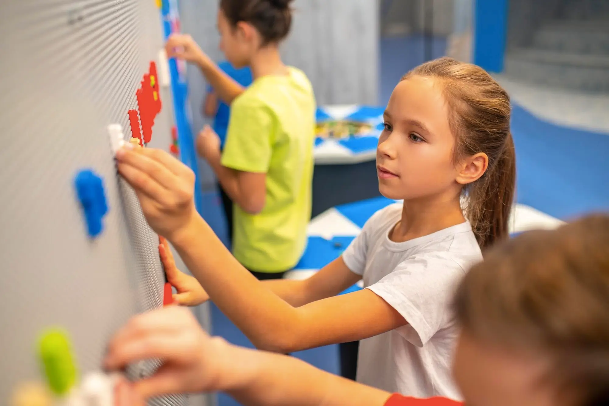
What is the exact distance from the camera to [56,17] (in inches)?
14.7

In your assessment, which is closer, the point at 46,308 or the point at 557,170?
the point at 46,308

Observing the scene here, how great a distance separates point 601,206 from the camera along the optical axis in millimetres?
2713

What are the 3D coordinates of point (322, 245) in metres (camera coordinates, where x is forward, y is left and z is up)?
(1.43, -0.05, -0.12)

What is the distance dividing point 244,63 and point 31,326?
116 centimetres

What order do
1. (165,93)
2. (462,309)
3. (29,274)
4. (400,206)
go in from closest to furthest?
(29,274) < (462,309) < (400,206) < (165,93)

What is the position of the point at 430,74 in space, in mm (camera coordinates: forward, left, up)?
(775, -188, 193)

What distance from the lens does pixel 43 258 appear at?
32 centimetres

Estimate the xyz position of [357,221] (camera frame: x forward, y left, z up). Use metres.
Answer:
(1.48, -0.15, -0.05)

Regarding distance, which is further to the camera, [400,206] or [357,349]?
[357,349]

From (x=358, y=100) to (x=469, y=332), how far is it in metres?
2.99

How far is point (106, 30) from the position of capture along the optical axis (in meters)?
0.54

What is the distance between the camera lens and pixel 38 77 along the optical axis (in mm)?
331

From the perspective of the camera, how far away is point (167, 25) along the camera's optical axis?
1.62 meters

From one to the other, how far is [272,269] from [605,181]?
251 cm

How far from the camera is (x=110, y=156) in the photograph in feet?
1.60

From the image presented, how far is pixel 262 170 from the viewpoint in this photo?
1.22 meters

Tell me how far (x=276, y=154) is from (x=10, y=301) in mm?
1012

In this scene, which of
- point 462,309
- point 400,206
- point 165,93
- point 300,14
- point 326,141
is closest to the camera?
point 462,309

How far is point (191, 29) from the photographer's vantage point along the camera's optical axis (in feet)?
9.56

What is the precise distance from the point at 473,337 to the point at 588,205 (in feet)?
9.15

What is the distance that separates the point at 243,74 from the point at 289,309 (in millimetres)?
1774

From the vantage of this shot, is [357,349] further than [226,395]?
No
